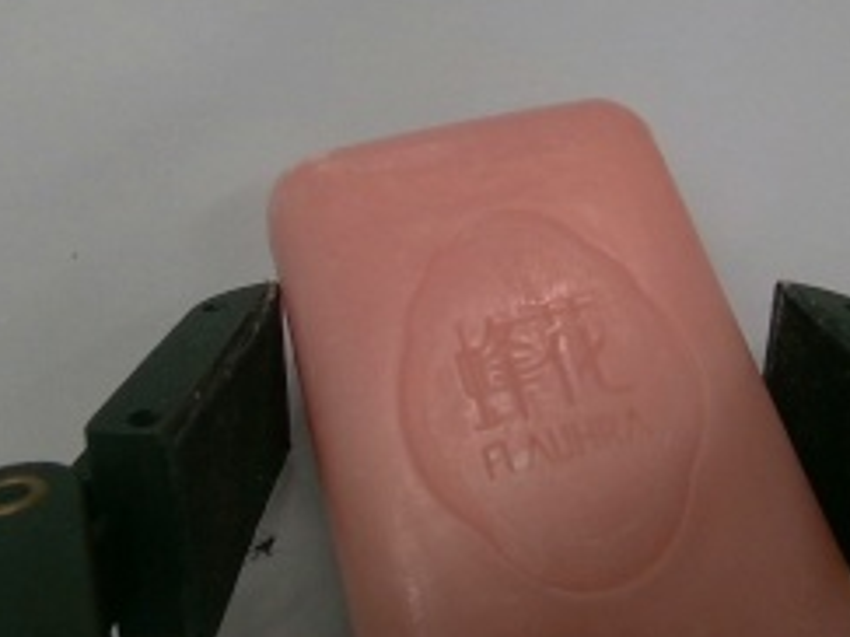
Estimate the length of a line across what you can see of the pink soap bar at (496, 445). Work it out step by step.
Real span ≈ 5.0 cm
Edges: (325, 481), (763, 390)
Span in the image = sqrt((763 - 325)^2 + (481 - 390)^2) = 447 px
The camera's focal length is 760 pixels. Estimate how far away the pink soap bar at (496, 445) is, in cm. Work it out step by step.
Distance from the camera = focal length * real span / span in the image = 760 * 5.0 / 447 = 8.5 cm
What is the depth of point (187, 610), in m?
0.068
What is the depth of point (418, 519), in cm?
7.9
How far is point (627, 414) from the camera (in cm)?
8.3
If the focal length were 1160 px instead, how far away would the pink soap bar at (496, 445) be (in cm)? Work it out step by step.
Distance from the camera = focal length * real span / span in the image = 1160 * 5.0 / 447 = 13.0 cm
